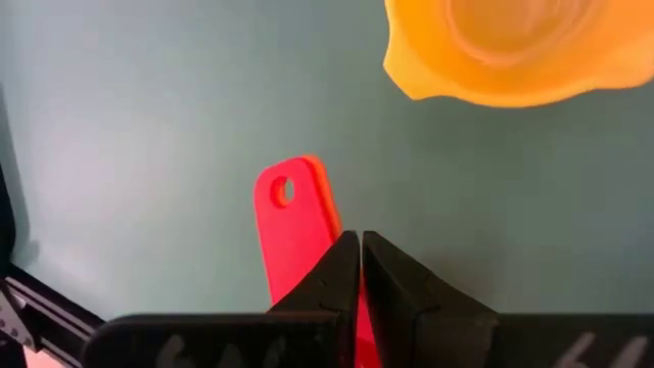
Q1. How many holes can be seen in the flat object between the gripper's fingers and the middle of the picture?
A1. There is one hole.

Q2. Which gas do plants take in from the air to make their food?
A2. Plants take in carbon dioxide.

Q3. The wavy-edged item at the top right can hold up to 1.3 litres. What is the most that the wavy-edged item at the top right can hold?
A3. 1.3 litres

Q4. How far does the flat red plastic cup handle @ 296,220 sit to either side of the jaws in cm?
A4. left 2.1 centimeters

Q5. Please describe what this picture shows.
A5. A black gripper is over a flat red object with a hole near its end, on a grey-green surface with part of a wavy-edged yellow-orange item at the top right.

